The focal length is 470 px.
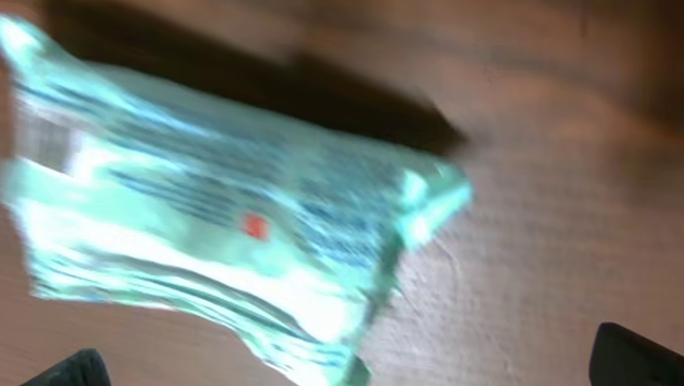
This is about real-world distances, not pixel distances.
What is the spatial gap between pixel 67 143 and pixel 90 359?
5.5cm

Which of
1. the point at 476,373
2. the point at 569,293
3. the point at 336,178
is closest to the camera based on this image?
the point at 336,178

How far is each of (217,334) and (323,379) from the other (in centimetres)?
6.4

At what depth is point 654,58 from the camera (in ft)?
0.335

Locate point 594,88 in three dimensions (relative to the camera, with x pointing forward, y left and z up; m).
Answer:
(0.107, -0.057, 0.024)

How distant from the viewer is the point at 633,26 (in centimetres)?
10.0

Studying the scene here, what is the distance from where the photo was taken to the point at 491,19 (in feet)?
0.347

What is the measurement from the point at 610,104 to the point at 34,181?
0.139 m

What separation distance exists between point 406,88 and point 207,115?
0.158ft

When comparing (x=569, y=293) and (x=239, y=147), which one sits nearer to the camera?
(x=239, y=147)

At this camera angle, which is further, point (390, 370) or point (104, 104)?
point (390, 370)

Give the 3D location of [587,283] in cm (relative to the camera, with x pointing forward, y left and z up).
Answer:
(12.9, -6.7, -2.5)

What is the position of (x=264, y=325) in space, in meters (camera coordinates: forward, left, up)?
(0.117, 0.020, -0.033)

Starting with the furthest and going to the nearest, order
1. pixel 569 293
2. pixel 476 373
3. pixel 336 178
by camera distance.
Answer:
pixel 476 373 → pixel 569 293 → pixel 336 178

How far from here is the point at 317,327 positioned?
0.115 m

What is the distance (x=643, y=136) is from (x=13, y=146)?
183 millimetres

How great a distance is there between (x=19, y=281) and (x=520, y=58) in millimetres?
198

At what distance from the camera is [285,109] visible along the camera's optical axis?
126 mm

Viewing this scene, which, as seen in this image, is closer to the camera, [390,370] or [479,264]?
[479,264]

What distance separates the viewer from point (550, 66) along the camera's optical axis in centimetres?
10.7

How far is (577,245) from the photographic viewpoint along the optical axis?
125mm

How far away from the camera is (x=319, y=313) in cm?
11.4

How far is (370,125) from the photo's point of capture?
0.123 m
